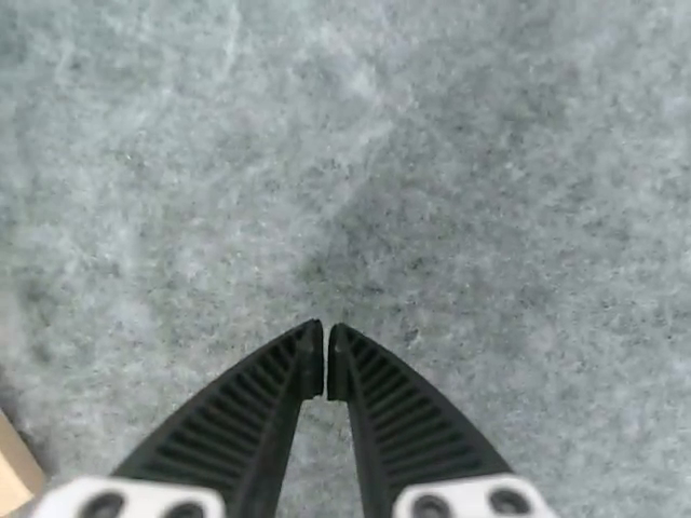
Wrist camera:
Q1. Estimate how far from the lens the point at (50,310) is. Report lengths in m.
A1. 0.145 m

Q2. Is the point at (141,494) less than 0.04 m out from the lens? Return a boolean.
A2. false

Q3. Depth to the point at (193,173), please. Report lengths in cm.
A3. 14.3 cm

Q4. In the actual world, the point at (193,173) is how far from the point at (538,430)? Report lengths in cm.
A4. 12.9 cm

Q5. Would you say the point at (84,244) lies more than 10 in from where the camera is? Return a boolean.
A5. false

